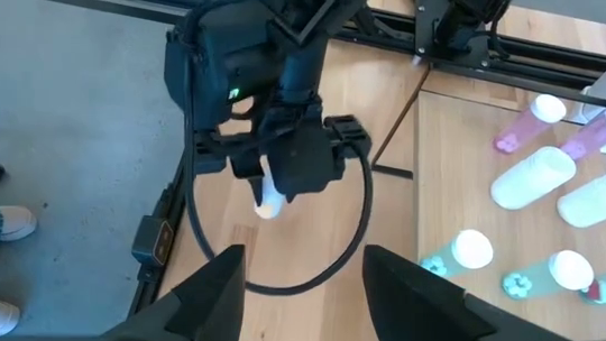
From the image, the width of the white cap at <571, 268> is estimated at 2.6 cm.
For the pink bottle at <545, 111>, the width is 2.5 cm.
Between the pink bottle at <545, 111> and the white cap at <571, 268>, the distance is 14.2 cm.
The pink bottle at <545, 111> is at a depth of 31.3 cm.
